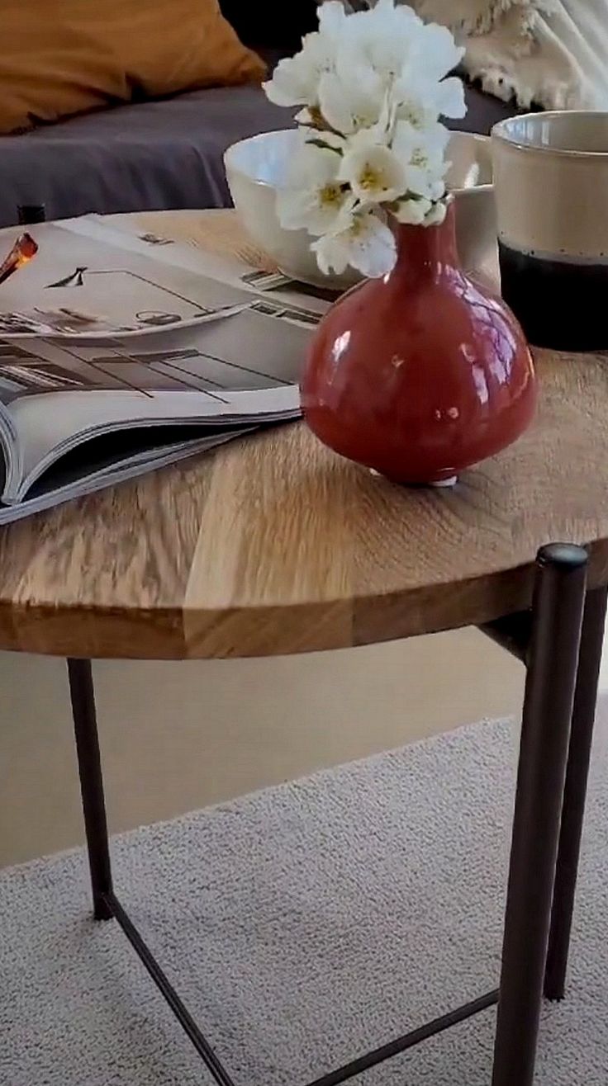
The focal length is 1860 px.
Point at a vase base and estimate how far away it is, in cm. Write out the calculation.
Position in the image: (435, 483)
Edges: (370, 474), (455, 483)
Span in the image = sqrt((455 - 370)^2 + (483 - 474)^2) = 85 px
Real span ≈ 3.4 cm
Depth = focal length * real span / span in the image = 1860 * 3.4 / 85 = 74.4 cm
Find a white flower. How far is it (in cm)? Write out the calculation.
Position in the image: (315, 192)
Edges: (313, 233), (315, 146)
Span in the image = sqrt((315 - 313)^2 + (233 - 146)^2) = 87 px
Real span ≈ 3.2 cm
Depth = focal length * real span / span in the image = 1860 * 3.2 / 87 = 68.4 cm
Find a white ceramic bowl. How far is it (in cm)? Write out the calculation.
Position in the image: (294, 246)
Edges: (233, 200), (491, 205)
Span in the image = sqrt((491 - 233)^2 + (205 - 200)^2) = 258 px
Real span ≈ 13.1 cm
Depth = focal length * real span / span in the image = 1860 * 13.1 / 258 = 94.4 cm
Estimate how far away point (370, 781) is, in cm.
126.9
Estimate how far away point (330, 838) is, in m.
1.209
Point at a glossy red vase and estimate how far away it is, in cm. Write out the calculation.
Position in the image: (419, 367)
Edges: (397, 480), (452, 205)
Span in the image = sqrt((452 - 397)^2 + (480 - 205)^2) = 280 px
Real span ≈ 11.0 cm
Depth = focal length * real span / span in the image = 1860 * 11.0 / 280 = 73.1 cm
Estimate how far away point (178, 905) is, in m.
1.150
